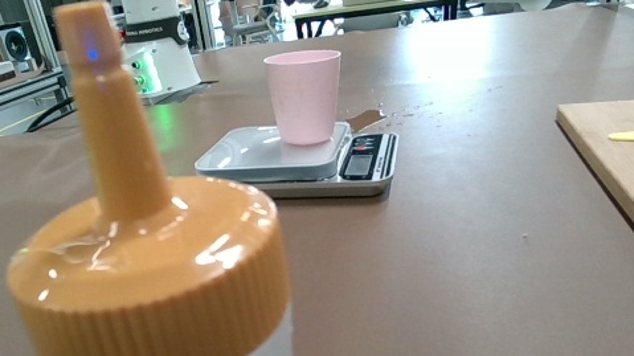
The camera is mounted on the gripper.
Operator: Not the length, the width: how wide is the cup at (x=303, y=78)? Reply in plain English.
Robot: It measures about 6 cm.
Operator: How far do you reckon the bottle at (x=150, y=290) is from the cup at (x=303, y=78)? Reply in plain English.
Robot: Close to 44 cm.
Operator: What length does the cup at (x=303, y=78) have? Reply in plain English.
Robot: Somewhere around 10 cm.
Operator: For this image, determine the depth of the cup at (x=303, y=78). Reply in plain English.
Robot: Looks like 48 cm.
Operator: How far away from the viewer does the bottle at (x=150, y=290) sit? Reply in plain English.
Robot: Depth: 8 cm.
